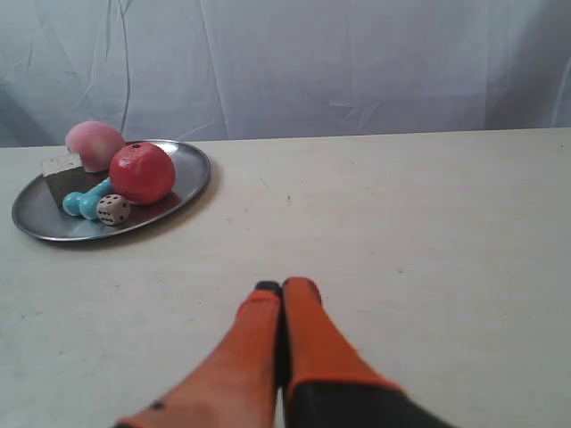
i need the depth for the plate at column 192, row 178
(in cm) 62.4 centimeters
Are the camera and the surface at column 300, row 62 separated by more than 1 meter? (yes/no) no
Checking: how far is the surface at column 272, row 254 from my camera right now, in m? 0.471 meters
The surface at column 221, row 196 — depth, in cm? 57.9 centimeters
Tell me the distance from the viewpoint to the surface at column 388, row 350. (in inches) 14.1 inches
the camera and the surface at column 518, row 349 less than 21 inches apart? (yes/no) yes
